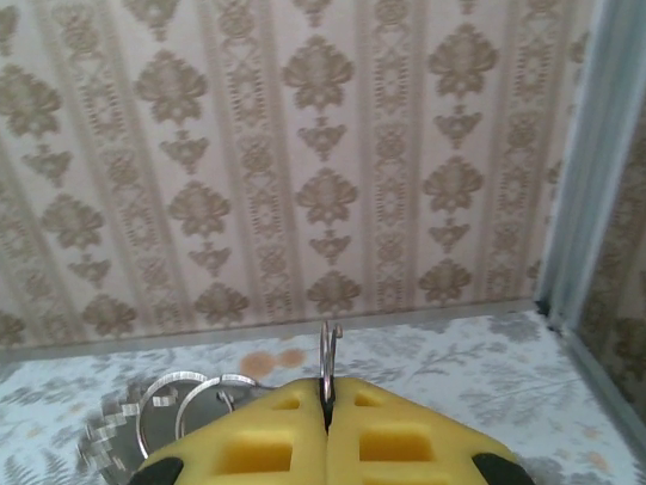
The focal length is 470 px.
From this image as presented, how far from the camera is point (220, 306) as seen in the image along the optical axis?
1.932ft

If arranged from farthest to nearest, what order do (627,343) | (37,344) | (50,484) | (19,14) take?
(37,344)
(627,343)
(50,484)
(19,14)

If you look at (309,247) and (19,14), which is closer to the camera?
(19,14)

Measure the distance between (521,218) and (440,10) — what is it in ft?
0.85

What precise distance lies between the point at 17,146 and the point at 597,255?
637 millimetres

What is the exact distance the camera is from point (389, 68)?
445 millimetres

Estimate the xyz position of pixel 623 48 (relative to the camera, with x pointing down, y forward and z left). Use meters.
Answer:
(-0.180, 0.424, -0.280)

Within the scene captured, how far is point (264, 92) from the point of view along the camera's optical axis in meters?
0.45

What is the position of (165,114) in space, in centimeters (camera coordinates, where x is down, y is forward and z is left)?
(-12.7, 45.3, 15.5)

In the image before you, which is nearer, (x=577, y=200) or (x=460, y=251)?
(x=577, y=200)

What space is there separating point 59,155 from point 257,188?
204mm

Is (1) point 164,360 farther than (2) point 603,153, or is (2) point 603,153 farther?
(1) point 164,360

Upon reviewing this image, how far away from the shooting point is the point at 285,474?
0.06 metres

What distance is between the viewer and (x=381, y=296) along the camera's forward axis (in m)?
0.60

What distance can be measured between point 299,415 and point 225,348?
0.50 meters

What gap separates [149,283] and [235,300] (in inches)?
4.14

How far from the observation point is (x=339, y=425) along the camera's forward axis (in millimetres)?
72

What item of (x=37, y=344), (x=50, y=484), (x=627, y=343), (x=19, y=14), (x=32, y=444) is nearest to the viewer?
(x=19, y=14)

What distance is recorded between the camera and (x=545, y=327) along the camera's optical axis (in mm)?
550

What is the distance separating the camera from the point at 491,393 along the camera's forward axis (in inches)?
18.89

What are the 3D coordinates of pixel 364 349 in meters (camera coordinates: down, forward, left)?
(0.122, 0.542, -0.048)

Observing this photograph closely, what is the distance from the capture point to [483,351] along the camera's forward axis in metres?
0.53

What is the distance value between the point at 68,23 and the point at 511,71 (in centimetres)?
41.8
